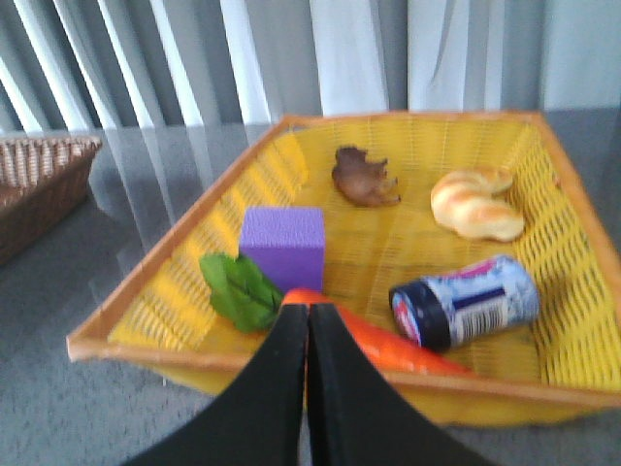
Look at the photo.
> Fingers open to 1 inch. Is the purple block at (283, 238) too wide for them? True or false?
True
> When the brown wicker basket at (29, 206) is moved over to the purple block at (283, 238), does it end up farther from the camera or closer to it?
closer
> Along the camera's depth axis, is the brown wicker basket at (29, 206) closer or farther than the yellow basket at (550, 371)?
farther
